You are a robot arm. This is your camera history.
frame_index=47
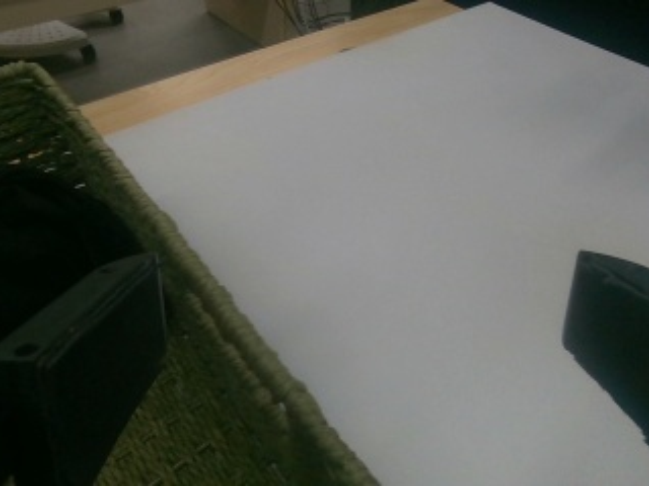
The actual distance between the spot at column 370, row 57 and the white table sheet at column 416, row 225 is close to 11 inches.
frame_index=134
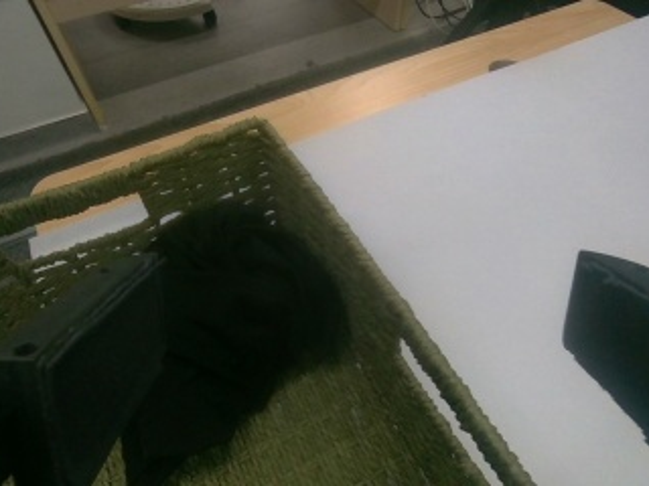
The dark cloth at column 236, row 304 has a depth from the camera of 9 inches.
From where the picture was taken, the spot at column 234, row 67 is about 63 inches away.
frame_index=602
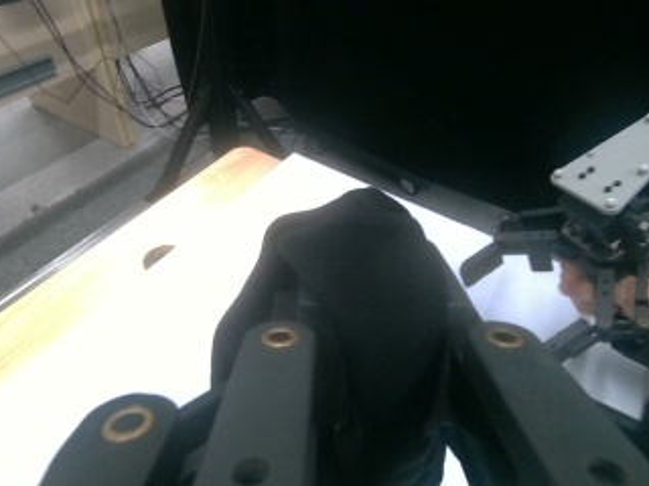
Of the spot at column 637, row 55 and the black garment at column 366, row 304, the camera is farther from the spot at column 637, row 55.
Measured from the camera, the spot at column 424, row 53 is 50 inches away.
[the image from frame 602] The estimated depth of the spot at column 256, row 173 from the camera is 26 inches.
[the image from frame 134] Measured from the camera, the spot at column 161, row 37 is 68 inches away.
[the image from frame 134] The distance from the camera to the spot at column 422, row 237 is 14 inches.
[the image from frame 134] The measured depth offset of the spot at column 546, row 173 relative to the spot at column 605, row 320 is 13 inches.
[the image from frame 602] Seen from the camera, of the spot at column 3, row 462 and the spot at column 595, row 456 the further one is the spot at column 3, row 462.
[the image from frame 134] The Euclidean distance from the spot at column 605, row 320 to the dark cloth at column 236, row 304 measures 7 inches.
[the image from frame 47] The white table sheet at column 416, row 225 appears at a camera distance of 13 inches.
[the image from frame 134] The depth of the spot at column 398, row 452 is 10 inches.
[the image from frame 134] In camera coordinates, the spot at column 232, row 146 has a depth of 11 inches.
